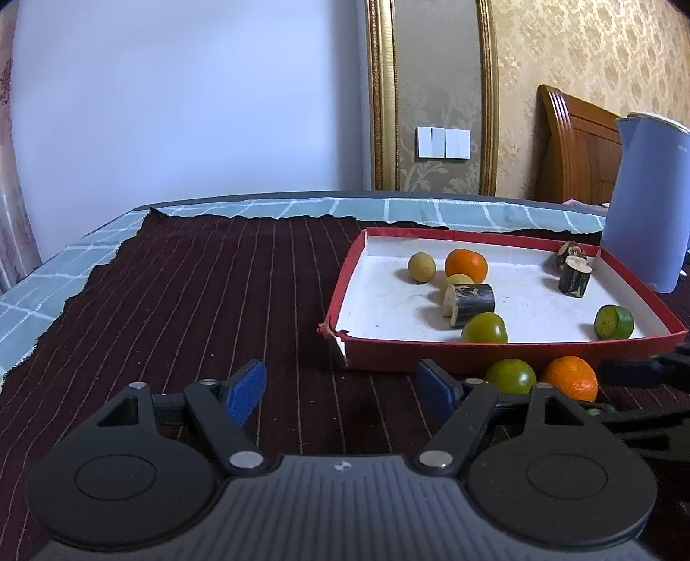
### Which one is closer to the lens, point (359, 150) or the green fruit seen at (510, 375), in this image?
the green fruit seen at (510, 375)

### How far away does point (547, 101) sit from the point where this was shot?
808 mm

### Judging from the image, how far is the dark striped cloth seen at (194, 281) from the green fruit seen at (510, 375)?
325 mm

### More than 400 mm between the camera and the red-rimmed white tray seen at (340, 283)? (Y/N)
N

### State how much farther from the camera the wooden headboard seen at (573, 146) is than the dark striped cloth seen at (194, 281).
491 mm

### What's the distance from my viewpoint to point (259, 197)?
674 mm

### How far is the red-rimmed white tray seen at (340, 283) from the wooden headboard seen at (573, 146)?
1109 mm

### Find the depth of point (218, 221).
529 mm

